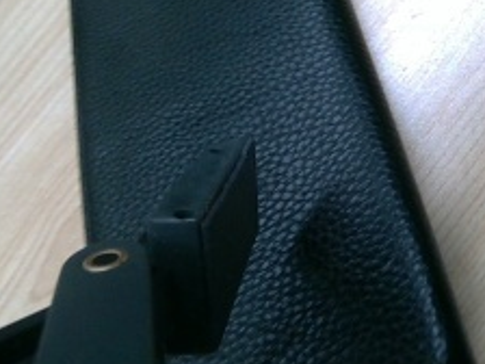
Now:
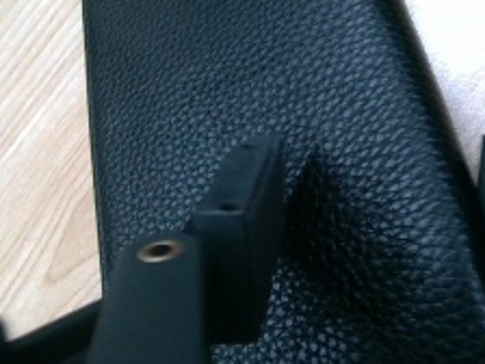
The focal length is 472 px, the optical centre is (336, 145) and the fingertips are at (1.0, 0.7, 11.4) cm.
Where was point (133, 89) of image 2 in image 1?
[120, 122]
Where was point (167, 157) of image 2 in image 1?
[151, 187]
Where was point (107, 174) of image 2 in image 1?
[94, 201]
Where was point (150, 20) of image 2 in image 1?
[137, 58]
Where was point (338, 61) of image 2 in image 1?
[310, 106]
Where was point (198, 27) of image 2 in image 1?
[182, 67]
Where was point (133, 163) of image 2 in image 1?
[119, 192]
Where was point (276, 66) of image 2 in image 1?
[252, 107]
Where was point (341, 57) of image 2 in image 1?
[312, 102]
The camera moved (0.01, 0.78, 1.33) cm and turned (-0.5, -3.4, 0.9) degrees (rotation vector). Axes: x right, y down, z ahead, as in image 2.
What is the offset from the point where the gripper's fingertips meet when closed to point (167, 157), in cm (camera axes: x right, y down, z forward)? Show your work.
Same point in image 1: (151, 187)
Lens distortion: small
Without the rotation = (151, 187) rotated by (0.5, 3.4, -0.9) degrees = (183, 185)
Shift in y = 185 - 157 = 28 px
Pixels from centre = 185 - 145 = 40 px
Depth = (focal length * move down - pixels from centre * move ahead) / shift = (472 * 0.78 - 40 * 1.33) / 28 = (368.16 - 53.2) / 28 = 314.96 / 28 = 11.2 cm
Right of the camera = (x - centre x) * depth / focal length = (167 - 336) * 11.2 / 472 = -4.0 cm
Down from the camera = (y - centre y) * depth / focal length = (157 - 145) * 11.2 / 472 = 0.3 cm
Offset = (right, down, depth) - fingertips = (-4.0, 0.3, 11.2) - (1.0, 0.7, 11.4) = (-5.0, -0.4, -0.2) cm
Between the fingers? maybe
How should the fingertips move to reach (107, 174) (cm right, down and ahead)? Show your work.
Same point in image 1: (94, 201)
Lens distortion: small
Without the rotation = (94, 201) rotated by (0.5, 3.4, -0.9) degrees = (129, 199)
Shift in y = 199 - 174 = 25 px
Pixels from centre = 199 - 145 = 54 px
Depth = (focal length * move down - pixels from centre * move ahead) / shift = (472 * 0.78 - 54 * 1.33) / 25 = (368.16 - 71.82) / 25 = 296.34 / 25 = 11.9 cm
Right of the camera = (x - centre x) * depth / focal length = (107 - 336) * 11.9 / 472 = -5.8 cm
Down from the camera = (y - centre y) * depth / focal length = (174 - 145) * 11.9 / 472 = 0.7 cm
Offset = (right, down, depth) - fingertips = (-5.8, 0.7, 11.9) - (1.0, 0.7, 11.4) = (-6.8, 0.0, 0.5) cm
Between the fingers? no
